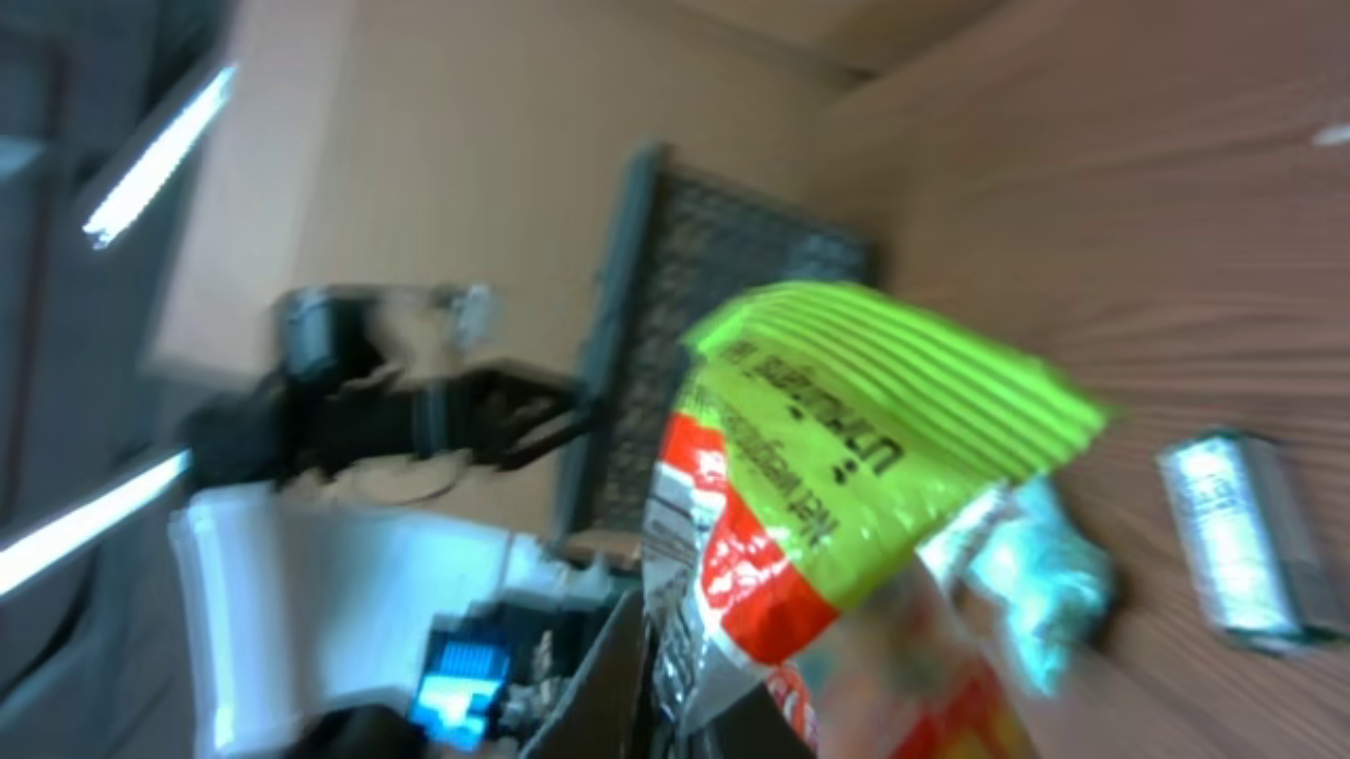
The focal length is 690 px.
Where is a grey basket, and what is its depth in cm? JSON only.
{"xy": [709, 241], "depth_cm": 66.6}
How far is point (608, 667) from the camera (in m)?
0.070
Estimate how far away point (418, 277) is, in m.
0.910
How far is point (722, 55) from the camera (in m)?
0.946
